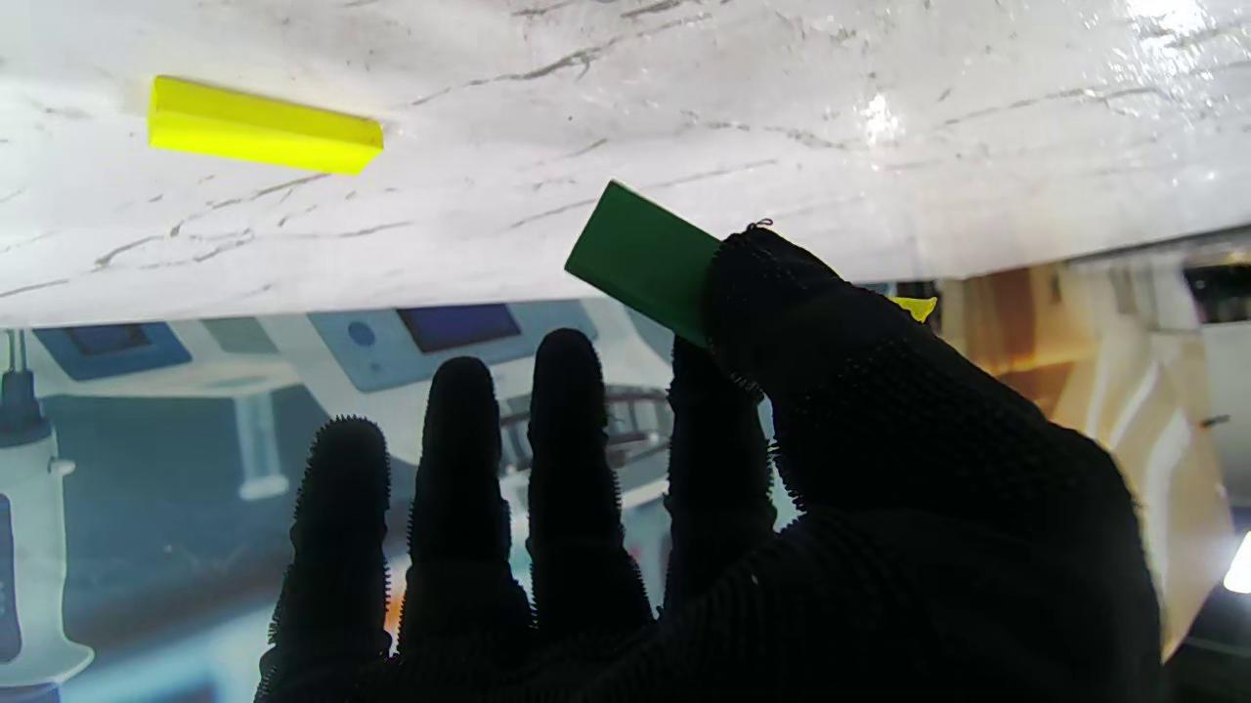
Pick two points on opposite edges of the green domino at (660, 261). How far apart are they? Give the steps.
Real span ~ 1.9 cm
Endpoints: (633, 309), (684, 219)
Span in the image = sqrt((684 - 633)**2 + (309 - 219)**2) = 103 px
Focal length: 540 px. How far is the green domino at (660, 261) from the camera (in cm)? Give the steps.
Distance = focal length * real span / span in the image = 540 * 1.9 / 103 = 10.0 cm
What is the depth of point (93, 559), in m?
0.42
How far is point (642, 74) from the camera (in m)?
0.12
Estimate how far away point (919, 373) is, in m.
0.06
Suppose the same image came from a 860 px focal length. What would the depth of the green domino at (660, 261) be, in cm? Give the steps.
Distance = focal length * real span / span in the image = 860 * 1.9 / 103 = 15.9 cm
